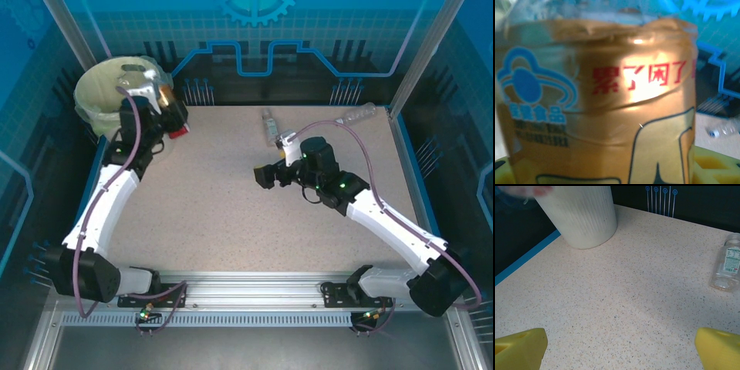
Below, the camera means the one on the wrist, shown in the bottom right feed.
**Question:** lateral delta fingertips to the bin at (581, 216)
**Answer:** left by 114 millimeters

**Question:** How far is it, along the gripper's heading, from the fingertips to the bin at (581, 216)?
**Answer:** approximately 417 millimeters

